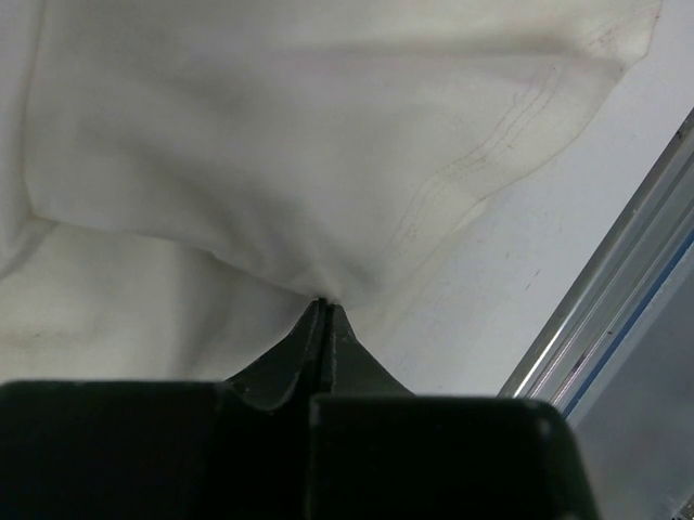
Camera-to-t-shirt at (325,141) range? No need to be exact.
Answer:
13 centimeters
Verify: the spot at pixel (240,129) has smaller depth from the camera than the spot at pixel (320,310).
Answer:
Yes
The spot at pixel (246,374) vs the spot at pixel (620,269): is the first one farther from the camera?
Answer:
No
Determine the distance from the spot at pixel (240,129) to the t-shirt at (325,141). No need to be exact.
Answer:
3 centimeters
How far from the camera would you say the spot at pixel (657,220) is? No need to be exact.
Answer:
24 centimeters
